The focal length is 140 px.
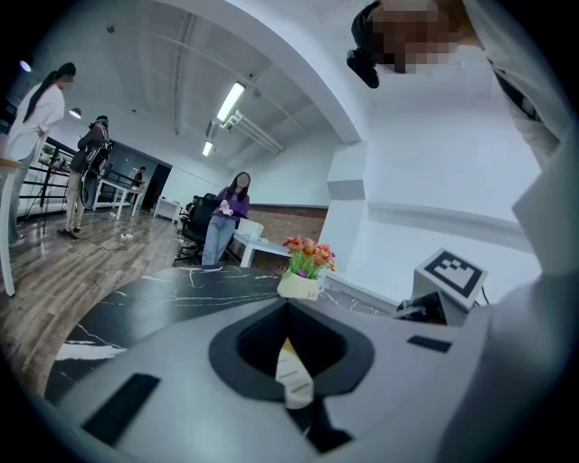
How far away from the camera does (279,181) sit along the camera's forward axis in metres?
2.54

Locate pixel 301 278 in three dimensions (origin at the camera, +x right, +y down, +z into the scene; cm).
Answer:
(3.6, 13.0, 35.9)

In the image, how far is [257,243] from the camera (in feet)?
4.70

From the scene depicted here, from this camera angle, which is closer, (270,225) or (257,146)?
(270,225)

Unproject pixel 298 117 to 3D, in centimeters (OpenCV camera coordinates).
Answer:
(18.1, -215.5, 212.2)

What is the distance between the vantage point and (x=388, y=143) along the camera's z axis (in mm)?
1138

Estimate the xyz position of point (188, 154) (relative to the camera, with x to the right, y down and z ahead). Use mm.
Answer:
(-3881, -3016, 4195)

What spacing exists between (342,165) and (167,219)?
232.83 inches

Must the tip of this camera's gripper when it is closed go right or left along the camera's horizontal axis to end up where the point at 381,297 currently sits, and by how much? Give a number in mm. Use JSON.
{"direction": "right", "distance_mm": 452}

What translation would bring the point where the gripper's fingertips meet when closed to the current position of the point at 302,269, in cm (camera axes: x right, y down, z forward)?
(3.2, 5.3, 26.5)

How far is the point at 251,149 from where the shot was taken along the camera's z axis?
369.1 cm

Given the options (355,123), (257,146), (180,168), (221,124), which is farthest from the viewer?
(180,168)

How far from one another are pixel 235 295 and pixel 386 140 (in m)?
1.89

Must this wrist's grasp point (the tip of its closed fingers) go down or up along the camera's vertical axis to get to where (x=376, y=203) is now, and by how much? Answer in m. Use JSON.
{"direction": "up", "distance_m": 0.313}

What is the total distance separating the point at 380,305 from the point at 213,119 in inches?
156.25

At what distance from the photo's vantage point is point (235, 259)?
3170 millimetres

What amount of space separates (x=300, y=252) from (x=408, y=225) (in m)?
1.22

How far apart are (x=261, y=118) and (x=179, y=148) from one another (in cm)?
391.1

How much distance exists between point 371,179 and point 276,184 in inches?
70.86

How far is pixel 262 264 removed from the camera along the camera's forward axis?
2357mm

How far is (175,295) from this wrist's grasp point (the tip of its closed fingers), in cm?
23.7

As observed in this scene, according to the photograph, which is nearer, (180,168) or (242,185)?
(242,185)

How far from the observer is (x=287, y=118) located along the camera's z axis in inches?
87.59

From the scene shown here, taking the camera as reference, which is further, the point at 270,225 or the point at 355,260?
the point at 270,225

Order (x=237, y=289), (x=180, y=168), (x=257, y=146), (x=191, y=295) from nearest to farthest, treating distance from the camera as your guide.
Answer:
(x=191, y=295) < (x=237, y=289) < (x=257, y=146) < (x=180, y=168)

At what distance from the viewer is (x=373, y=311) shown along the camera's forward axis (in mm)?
437

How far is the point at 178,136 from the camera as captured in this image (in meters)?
3.77
